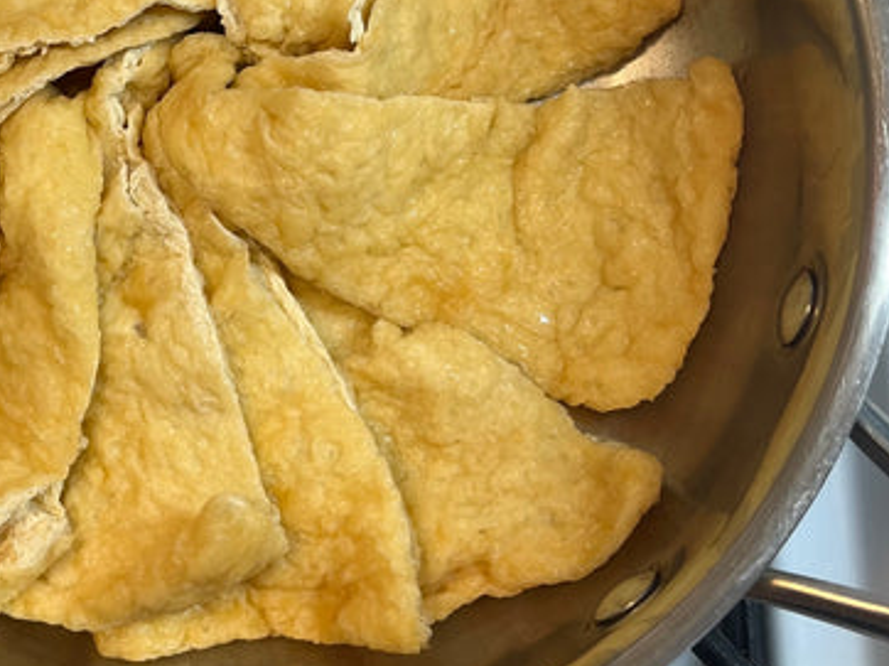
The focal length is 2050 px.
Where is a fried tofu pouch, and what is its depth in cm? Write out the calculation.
Pixel: (485, 210)
Endpoints: (155, 141), (715, 259)
Size in the image = sqrt((715 - 155)**2 + (259 - 141)**2) = 572 px
Physical size ~ 10.3 cm
Distance = focal length * physical size / size in the image = 2050 * 10.3 / 572 = 36.9 cm
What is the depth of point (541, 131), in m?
0.374
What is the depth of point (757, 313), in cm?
35.3
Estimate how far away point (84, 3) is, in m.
0.367
